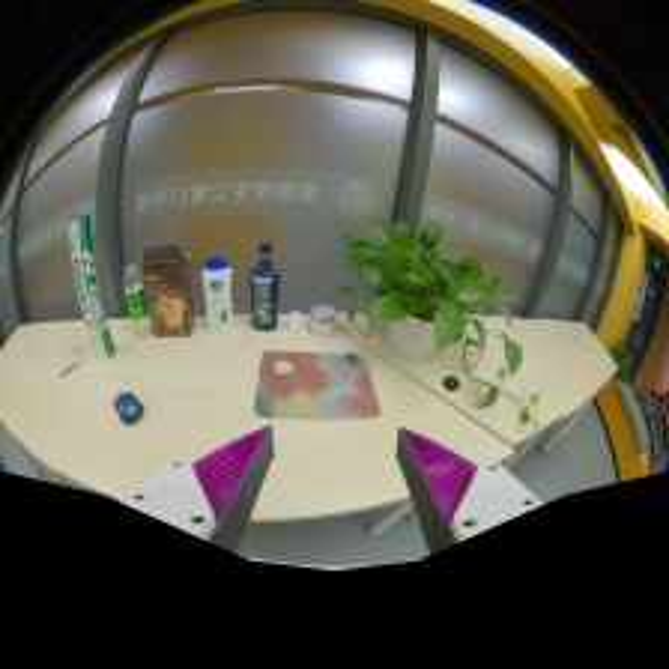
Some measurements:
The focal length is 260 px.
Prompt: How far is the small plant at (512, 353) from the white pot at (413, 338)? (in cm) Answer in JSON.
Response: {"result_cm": 25.8}

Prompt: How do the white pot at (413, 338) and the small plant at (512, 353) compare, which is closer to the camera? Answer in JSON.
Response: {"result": "small plant"}

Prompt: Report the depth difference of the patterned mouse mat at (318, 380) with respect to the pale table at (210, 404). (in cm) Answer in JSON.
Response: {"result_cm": 10.8}

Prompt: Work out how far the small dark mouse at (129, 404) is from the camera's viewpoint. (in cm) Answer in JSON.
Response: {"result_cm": 37.3}

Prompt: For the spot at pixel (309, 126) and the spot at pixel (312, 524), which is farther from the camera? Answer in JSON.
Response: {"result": "spot at pixel (312, 524)"}

